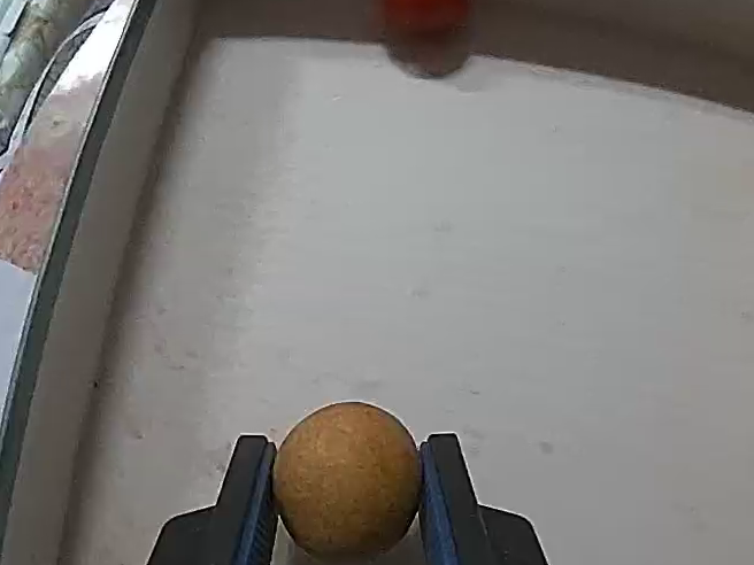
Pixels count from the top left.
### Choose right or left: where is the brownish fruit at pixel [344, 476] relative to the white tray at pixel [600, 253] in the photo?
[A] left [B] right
A

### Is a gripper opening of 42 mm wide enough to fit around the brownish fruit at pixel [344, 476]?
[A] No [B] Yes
B

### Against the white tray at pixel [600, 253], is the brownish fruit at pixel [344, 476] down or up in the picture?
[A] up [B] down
B

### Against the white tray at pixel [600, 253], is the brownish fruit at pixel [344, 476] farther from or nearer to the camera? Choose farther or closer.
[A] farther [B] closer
B

